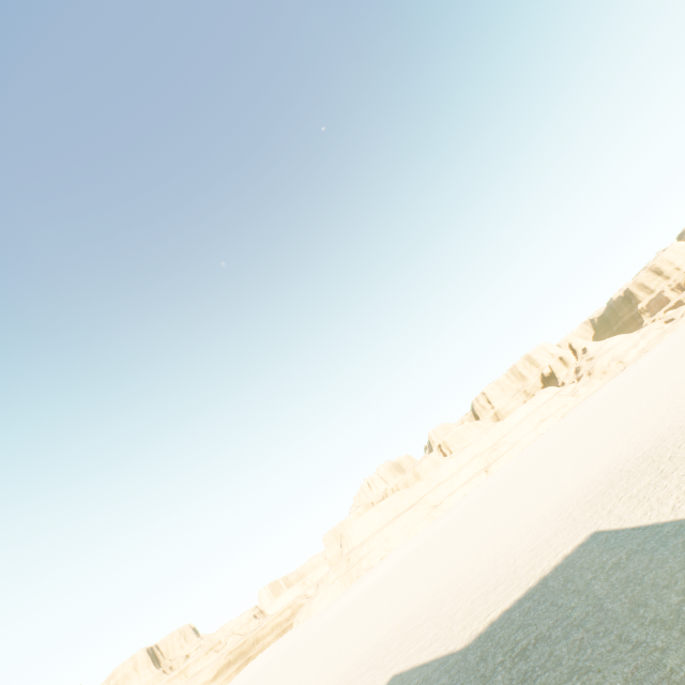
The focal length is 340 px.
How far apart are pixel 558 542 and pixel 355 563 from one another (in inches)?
2507

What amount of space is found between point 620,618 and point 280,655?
62567mm

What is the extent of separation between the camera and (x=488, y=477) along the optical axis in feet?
240

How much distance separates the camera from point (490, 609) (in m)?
13.6

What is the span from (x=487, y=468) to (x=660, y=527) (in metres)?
74.7

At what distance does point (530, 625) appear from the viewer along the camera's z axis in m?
10.5

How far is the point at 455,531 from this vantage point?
4012cm

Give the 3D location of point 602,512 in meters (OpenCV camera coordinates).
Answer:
(10.97, 7.17, 14.48)

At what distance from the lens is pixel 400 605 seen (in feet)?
83.6

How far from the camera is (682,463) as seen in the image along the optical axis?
13.2 m

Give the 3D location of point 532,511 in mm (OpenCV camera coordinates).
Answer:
(12775, 11336, 23031)

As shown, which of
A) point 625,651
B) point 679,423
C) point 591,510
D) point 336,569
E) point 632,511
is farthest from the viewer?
point 336,569

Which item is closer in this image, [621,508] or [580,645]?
[580,645]

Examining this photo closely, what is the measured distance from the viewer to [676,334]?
6562 cm

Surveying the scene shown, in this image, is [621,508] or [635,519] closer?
[635,519]

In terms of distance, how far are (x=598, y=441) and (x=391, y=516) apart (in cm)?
5945

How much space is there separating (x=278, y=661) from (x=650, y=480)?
54757 millimetres

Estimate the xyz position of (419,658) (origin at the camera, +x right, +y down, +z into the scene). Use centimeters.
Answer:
(317, 1309, 1417)

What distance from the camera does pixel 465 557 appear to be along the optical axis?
24.8 m

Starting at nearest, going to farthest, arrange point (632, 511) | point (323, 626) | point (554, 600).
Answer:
1. point (554, 600)
2. point (632, 511)
3. point (323, 626)

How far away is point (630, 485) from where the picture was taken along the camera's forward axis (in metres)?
14.9

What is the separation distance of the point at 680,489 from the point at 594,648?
7.05 meters

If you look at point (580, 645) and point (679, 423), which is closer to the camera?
point (580, 645)
